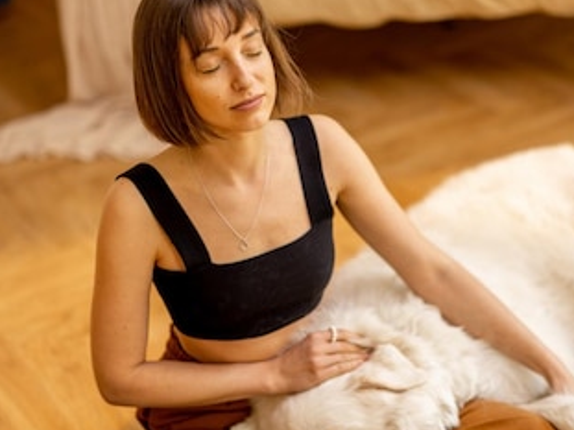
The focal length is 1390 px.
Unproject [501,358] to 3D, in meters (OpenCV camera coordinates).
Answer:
(0.33, 0.22, 2.12)

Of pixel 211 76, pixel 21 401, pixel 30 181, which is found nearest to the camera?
pixel 211 76

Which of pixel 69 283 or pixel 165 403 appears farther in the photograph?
pixel 69 283

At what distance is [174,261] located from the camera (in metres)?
1.99

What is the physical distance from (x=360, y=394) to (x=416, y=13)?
5.70 ft

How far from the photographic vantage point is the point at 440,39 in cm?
392

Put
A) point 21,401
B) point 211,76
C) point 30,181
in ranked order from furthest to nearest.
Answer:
point 30,181
point 21,401
point 211,76

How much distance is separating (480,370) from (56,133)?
73.2 inches

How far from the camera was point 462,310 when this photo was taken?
6.94 feet

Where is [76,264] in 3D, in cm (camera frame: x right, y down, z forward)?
(-46, 11, 308)

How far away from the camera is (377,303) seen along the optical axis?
214 cm

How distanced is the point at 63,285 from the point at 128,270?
3.56 feet

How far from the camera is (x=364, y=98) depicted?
3641 millimetres

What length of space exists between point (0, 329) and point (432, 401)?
1.20 meters

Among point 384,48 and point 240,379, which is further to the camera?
point 384,48

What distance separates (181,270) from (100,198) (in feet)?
4.61

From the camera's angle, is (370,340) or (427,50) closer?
(370,340)

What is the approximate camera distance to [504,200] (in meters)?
2.48

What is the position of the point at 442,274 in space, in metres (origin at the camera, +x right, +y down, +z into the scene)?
(0.24, 0.09, 2.13)

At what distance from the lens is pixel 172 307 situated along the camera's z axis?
206 cm

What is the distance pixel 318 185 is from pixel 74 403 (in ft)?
2.61

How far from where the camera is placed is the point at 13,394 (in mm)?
2656

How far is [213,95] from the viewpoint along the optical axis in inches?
73.1
